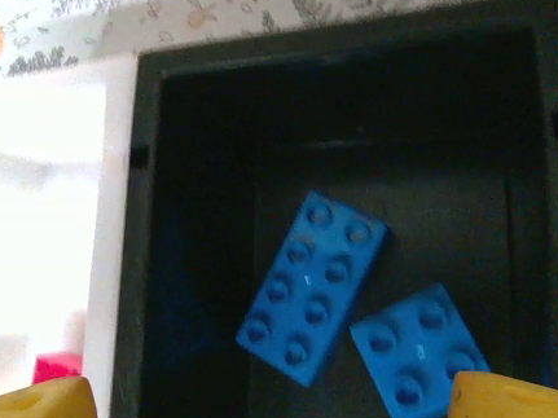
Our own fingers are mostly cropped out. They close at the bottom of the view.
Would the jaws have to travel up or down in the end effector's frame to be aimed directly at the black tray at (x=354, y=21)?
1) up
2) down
1

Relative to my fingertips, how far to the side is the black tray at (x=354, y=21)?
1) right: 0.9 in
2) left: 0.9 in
1

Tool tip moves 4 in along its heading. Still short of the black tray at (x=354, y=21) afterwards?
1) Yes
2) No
2

